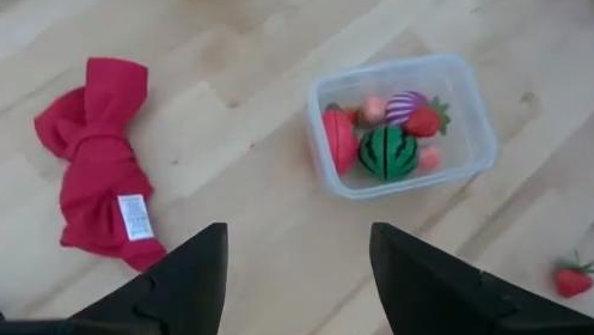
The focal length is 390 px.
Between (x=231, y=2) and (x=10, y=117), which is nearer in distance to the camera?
(x=10, y=117)

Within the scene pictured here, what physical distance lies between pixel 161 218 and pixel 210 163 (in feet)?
0.251

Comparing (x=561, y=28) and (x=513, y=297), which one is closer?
(x=513, y=297)

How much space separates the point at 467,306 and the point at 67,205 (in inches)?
14.00

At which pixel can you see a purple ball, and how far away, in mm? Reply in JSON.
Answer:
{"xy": [403, 108], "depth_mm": 427}

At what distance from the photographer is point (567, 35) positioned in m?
0.553

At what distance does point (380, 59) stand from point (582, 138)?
0.929 ft

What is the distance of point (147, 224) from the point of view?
1.139ft

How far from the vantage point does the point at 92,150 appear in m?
0.332

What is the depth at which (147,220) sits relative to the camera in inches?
13.73

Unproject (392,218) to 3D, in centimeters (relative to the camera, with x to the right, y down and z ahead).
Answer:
(10.6, 5.7, 44.1)

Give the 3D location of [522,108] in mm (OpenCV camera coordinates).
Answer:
(284, -74, 511)

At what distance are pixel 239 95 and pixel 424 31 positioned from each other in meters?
0.253

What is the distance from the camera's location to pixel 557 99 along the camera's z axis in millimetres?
526

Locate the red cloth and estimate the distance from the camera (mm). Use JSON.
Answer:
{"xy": [96, 153], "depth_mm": 333}

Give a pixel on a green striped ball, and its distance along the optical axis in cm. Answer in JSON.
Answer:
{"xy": [389, 152], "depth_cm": 38.9}

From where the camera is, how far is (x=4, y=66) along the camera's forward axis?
0.380m

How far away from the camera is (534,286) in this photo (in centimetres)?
46.2

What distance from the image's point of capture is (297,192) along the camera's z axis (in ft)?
1.387

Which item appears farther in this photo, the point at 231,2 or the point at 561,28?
the point at 561,28
